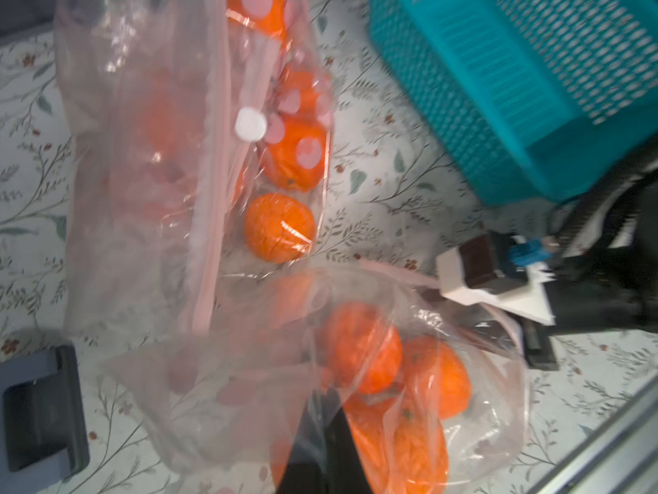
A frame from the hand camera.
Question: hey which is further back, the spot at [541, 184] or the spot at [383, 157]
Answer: Probably the spot at [383, 157].

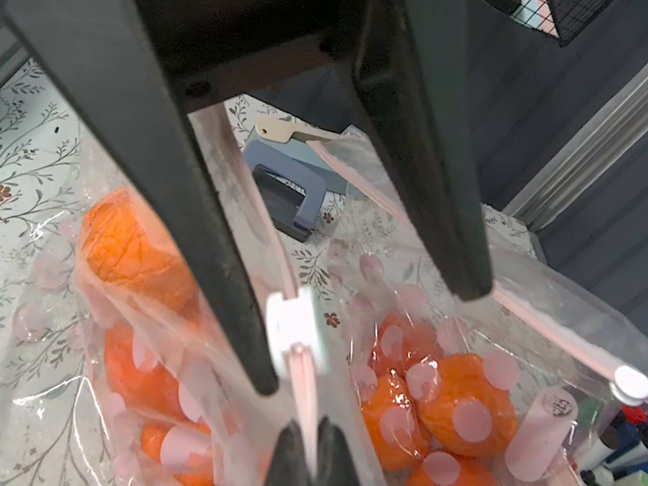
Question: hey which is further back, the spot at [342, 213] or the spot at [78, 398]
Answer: Probably the spot at [342, 213].

